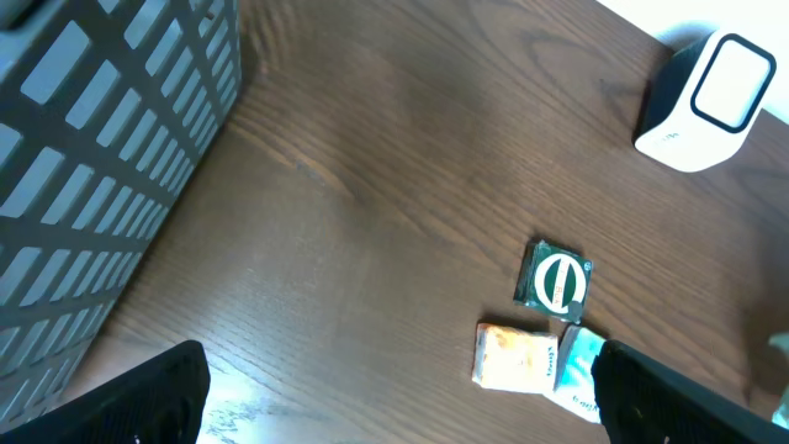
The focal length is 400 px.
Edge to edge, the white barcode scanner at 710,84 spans 10.7 centimetres.
